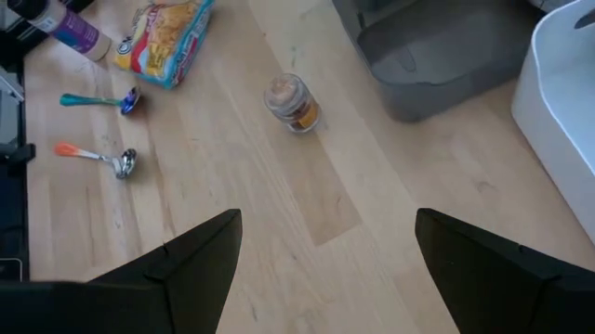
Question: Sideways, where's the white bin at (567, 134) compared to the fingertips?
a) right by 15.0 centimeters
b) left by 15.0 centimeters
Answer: a) right by 15.0 centimeters

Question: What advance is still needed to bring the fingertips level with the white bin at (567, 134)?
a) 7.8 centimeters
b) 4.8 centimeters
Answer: a) 7.8 centimeters

